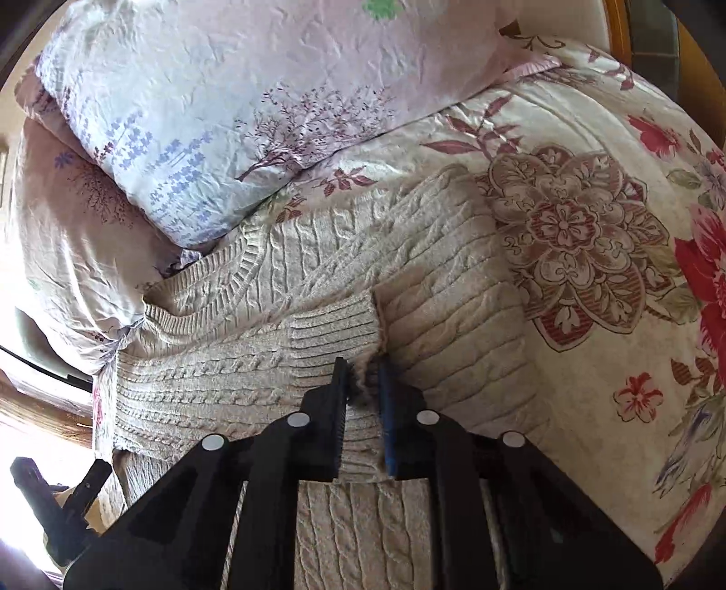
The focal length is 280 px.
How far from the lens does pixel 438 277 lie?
11.8cm

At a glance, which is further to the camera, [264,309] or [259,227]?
[259,227]

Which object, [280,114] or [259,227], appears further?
[259,227]

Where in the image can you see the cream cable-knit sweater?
(318, 345)

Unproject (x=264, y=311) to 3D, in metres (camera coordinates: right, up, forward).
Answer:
(-0.068, -0.012, 0.186)

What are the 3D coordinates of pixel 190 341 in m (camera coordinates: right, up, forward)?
(-0.164, -0.044, 0.228)

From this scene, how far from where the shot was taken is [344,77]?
14.1cm

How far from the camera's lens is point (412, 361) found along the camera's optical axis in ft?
0.36

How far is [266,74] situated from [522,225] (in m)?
0.18

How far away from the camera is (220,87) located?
126mm

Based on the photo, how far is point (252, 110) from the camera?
14.9cm

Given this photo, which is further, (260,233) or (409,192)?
(260,233)

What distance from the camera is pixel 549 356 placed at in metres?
0.10

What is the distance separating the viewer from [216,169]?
0.617ft

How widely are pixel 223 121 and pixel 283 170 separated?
7.5 centimetres

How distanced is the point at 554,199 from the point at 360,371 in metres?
0.14

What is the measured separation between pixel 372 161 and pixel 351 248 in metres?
0.09

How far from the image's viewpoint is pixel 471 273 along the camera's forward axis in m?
0.11
